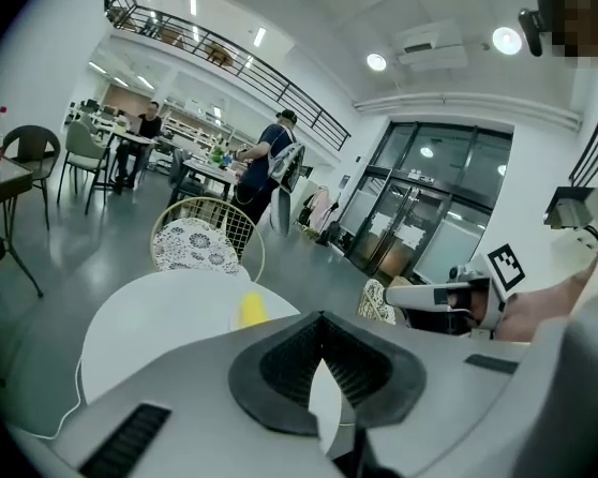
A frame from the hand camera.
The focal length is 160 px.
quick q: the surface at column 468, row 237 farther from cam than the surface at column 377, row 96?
no
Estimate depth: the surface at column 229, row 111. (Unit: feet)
12.2
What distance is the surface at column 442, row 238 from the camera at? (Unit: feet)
8.2
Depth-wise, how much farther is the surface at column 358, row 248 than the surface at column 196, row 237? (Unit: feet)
10.9
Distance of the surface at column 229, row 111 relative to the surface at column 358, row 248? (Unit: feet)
17.1
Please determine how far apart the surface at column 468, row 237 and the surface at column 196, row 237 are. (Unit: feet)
12.7
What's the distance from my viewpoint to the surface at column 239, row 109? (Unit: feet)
11.7
